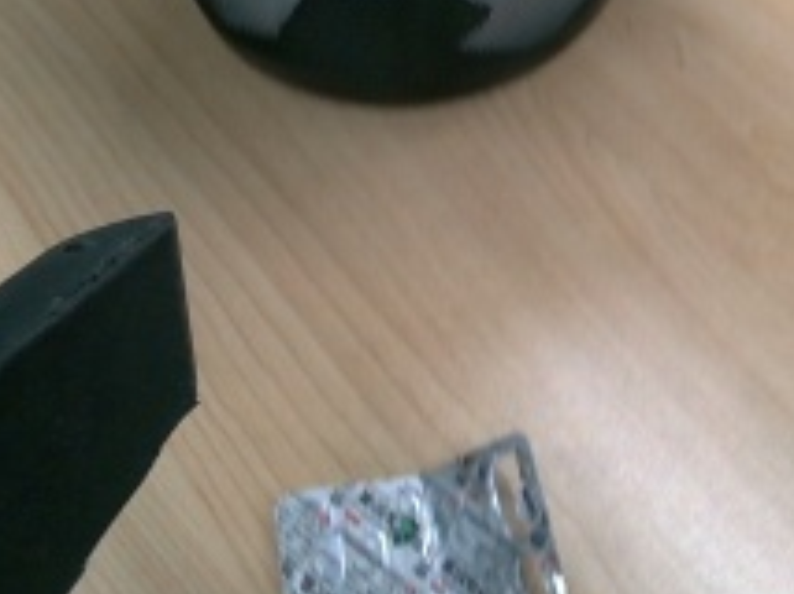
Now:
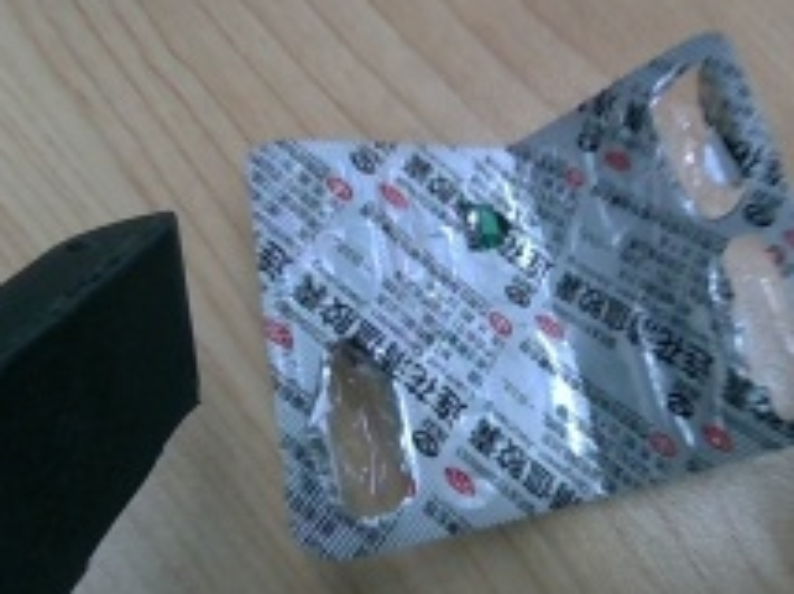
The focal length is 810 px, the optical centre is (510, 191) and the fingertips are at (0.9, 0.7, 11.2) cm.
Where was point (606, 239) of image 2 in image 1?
[468, 541]
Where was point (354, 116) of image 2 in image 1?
[331, 450]
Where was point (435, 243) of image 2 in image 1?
[374, 544]
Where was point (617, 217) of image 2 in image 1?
[473, 529]
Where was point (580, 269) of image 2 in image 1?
[455, 555]
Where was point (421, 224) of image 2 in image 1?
[366, 533]
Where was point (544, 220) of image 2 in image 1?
[437, 523]
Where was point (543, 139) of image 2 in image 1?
[438, 472]
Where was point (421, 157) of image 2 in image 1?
[367, 490]
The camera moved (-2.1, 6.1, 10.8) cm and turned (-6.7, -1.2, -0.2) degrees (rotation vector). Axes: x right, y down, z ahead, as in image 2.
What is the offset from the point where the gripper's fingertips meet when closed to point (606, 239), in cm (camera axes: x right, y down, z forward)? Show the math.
Match in image 1: (468, 541)
Lens distortion: small
With the camera's turn undone = (468, 541) rotated by (6.7, 1.2, 0.2) degrees = (485, 433)
Parallax in y = 433 - 239 = 194 px
Pixels from centre = 433 - 191 = 242 px
Depth = (focal length * move down - pixels from centre * move ahead) / parallax = (810 * 6.1 - 242 * 10.8) / 194 = (4941 - 2613.6) / 194 = 2327.4 / 194 = 12.0 cm
Right of the camera = (x - centre x) * depth / focal length = (606 - 510) * 12.0 / 810 = 1.4 cm
Down from the camera = (y - centre y) * depth / focal length = (239 - 191) * 12.0 / 810 = 0.7 cm
From the fingertips = (right, down, depth) - fingertips = (1.4, 0.7, 12.0) - (0.9, 0.7, 11.2) = (0.5, 0.0, 0.8) cm
Between the fingers? maybe
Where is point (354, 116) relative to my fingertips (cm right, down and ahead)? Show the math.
Match in image 1: (331, 450)
Lens distortion: small
With the camera's turn undone = (331, 450) rotated by (6.7, 1.2, 0.2) degrees = (353, 347)
Parallax in y = 347 - 116 = 231 px
Pixels from centre = 347 - 191 = 156 px
Depth = (focal length * move down - pixels from centre * move ahead) / parallax = (810 * 6.1 - 156 * 10.8) / 231 = (4941 - 1684.8) / 231 = 3256.2 / 231 = 14.1 cm
Right of the camera = (x - centre x) * depth / focal length = (354 - 510) * 14.1 / 810 = -2.7 cm
Down from the camera = (y - centre y) * depth / focal length = (116 - 191) * 14.1 / 810 = -1.3 cm
From the fingertips = (right, down, depth) - fingertips = (-2.7, -1.3, 14.1) - (0.9, 0.7, 11.2) = (-3.6, -2.0, 2.9) cm
Between the fingers? no
